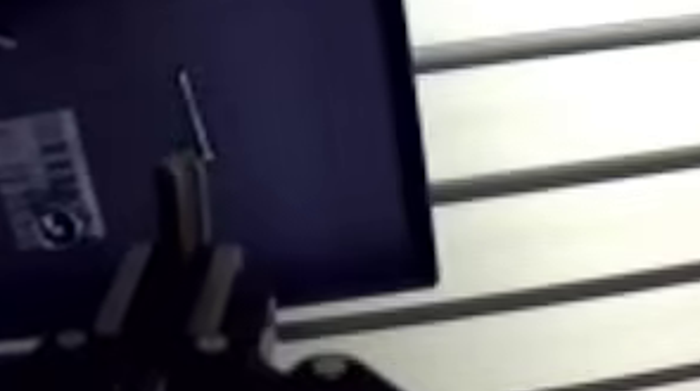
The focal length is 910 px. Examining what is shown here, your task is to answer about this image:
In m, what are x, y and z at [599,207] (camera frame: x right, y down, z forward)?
(0.093, 0.004, 0.331)

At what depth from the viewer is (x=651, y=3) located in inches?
11.74

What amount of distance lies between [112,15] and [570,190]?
0.570 feet

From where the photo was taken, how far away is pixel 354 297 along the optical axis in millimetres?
320

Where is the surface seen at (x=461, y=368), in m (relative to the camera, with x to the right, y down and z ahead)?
(0.045, 0.069, 0.359)

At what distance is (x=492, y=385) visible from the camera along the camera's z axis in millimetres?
363

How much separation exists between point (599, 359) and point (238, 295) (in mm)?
235

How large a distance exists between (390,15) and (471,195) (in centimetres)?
7.8

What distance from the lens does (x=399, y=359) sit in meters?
0.356

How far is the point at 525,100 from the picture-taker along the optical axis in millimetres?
313

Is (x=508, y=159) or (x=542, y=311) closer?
(x=508, y=159)

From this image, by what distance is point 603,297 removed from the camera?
1.144 feet

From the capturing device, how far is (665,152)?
327 mm

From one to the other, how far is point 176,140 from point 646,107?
0.546 ft

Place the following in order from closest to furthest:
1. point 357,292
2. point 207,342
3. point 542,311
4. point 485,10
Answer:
point 207,342 → point 485,10 → point 357,292 → point 542,311

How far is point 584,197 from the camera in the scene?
32.9cm

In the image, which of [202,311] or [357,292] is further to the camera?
[357,292]

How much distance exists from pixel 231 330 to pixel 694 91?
0.736 feet

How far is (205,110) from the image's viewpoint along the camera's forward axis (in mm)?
305

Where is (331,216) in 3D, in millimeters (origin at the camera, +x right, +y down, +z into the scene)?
(-7, 8, 322)

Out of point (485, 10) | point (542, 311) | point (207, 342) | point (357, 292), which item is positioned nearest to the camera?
point (207, 342)

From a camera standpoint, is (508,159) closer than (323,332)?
Yes

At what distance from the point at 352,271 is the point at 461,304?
0.164ft
